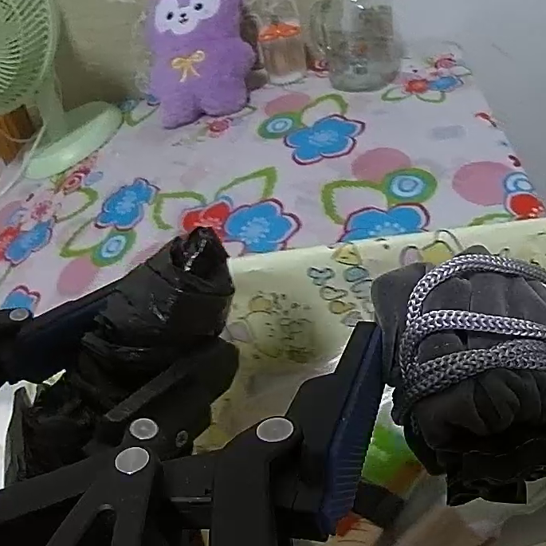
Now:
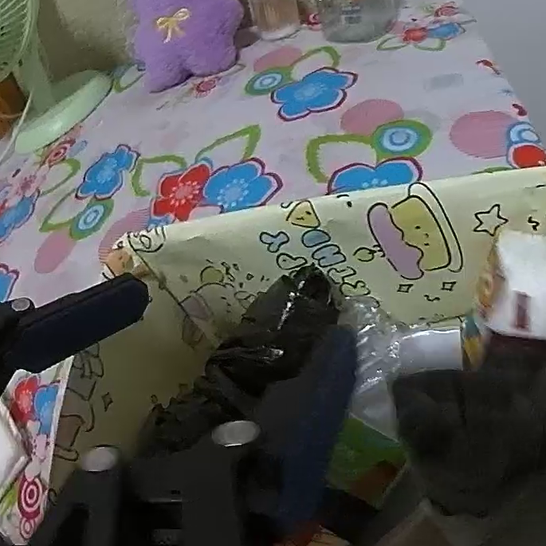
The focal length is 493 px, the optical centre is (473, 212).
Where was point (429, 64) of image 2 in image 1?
[431, 116]
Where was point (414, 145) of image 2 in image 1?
[421, 192]
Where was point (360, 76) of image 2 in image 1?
[368, 124]
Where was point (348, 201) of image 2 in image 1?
[385, 244]
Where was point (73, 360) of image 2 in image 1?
moved
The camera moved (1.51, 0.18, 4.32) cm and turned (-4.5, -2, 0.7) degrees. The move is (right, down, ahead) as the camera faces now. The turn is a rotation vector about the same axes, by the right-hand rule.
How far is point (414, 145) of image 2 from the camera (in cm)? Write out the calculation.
Match in image 1: (421, 192)
Lens distortion: small
With the camera's turn undone = (421, 192) rotated by (4.5, 2, -0.7) degrees = (438, 154)
Parallax in x = 438 - 414 = 24 px
Pixels from centre = 438 - 473 = -35 px
Depth = (focal length * move right - pixels from centre * move ahead) / parallax = (493 * 1.51 - (-35) * 4.32) / 24 = (744.43 - (-151.2)) / 24 = 895.63 / 24 = 37.3 cm
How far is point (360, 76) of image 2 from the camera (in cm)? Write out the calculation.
Match in image 1: (368, 124)
Lens distortion: too large to triangulate
Estimated depth ~ 45.5 cm
